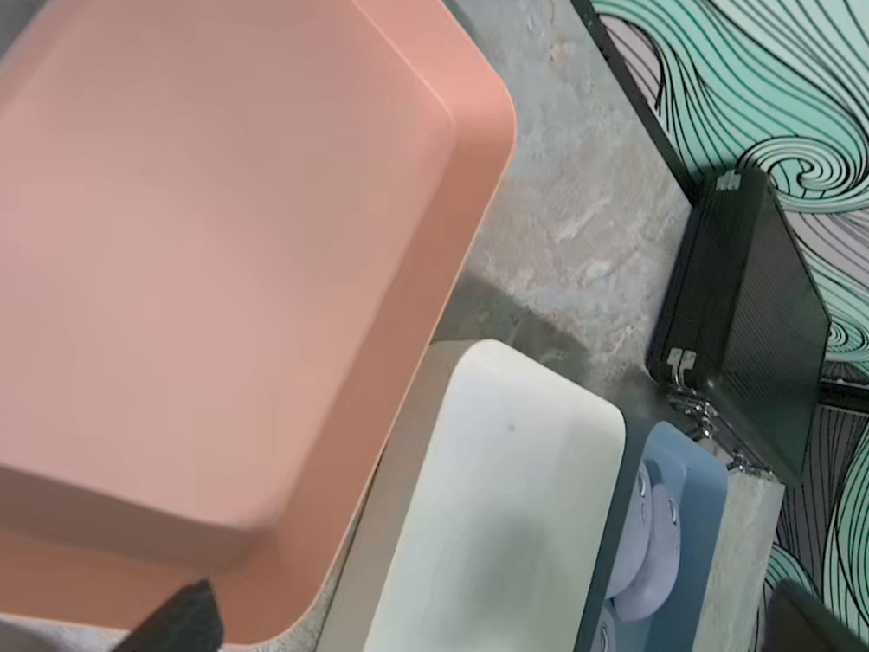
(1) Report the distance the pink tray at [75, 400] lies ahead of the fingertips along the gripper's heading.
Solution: roughly 0.111m
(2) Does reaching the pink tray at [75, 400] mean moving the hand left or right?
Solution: left
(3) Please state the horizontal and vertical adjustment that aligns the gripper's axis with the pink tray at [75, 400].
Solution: left by 0.154m; down by 0.050m
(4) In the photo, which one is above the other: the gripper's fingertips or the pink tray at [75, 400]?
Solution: the pink tray at [75, 400]
